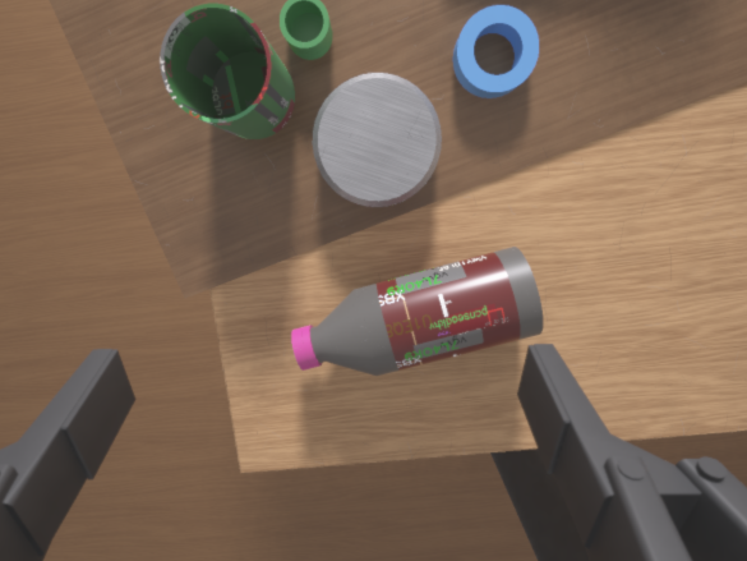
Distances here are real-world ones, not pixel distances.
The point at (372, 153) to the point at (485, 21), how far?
approximately 4.5 inches
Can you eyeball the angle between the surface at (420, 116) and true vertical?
approximately 90 deg
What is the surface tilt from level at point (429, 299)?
approximately 33 deg
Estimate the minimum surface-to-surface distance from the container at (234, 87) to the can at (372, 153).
approximately 0.9 inches
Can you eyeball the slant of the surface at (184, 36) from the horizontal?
approximately 90 deg
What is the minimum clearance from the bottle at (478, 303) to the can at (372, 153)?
approximately 1.9 inches
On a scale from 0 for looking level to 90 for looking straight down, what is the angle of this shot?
approximately 80 deg
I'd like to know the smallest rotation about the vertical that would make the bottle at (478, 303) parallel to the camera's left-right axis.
approximately 15 deg
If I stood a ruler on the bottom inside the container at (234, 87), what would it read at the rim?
approximately 3.0 inches
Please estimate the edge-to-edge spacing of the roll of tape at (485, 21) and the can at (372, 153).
approximately 1.2 inches
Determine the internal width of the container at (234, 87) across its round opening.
approximately 2.3 inches
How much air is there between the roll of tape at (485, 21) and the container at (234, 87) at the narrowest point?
approximately 4.4 inches
